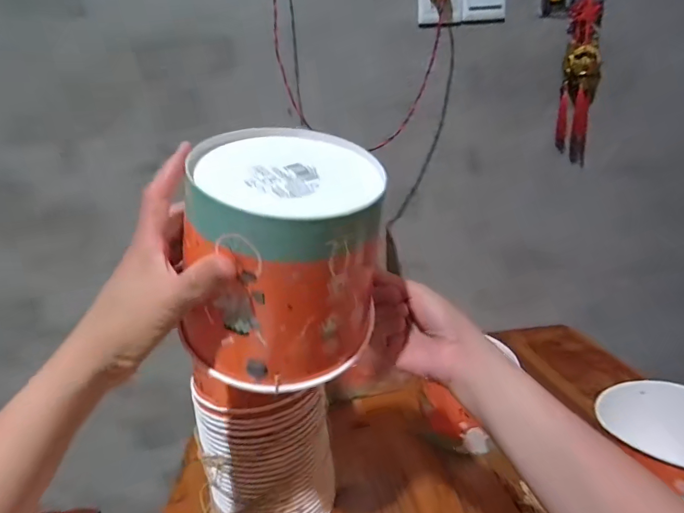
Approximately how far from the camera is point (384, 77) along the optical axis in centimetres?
82.8

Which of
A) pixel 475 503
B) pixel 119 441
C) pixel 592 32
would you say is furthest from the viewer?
pixel 119 441

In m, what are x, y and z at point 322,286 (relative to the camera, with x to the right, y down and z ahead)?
(-0.013, 0.018, 0.248)

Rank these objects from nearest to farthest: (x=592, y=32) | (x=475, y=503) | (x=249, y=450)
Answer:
(x=249, y=450), (x=475, y=503), (x=592, y=32)

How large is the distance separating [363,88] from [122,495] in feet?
3.772

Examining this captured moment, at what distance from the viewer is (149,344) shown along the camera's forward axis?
0.793 ft

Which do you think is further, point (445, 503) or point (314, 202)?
point (445, 503)

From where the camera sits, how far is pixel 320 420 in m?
0.521

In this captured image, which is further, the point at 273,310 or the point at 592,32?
the point at 592,32

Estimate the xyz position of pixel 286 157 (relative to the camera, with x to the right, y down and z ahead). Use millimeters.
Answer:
(-42, -74, 293)

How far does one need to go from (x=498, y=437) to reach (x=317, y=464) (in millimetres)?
298

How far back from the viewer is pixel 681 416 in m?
0.523

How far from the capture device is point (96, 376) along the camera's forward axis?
231mm

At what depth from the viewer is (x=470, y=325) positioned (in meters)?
0.343

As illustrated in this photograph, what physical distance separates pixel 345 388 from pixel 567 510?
51.4cm

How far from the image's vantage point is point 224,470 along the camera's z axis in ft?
1.552

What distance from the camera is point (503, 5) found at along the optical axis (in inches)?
30.26

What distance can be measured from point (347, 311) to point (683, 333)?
4.398 feet

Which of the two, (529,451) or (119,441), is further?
(119,441)

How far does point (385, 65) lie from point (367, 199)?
67.8 centimetres

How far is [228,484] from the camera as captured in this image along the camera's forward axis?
48.0 cm

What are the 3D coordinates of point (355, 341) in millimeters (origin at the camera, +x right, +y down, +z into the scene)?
(10, 65, 310)

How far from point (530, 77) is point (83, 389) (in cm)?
93.5
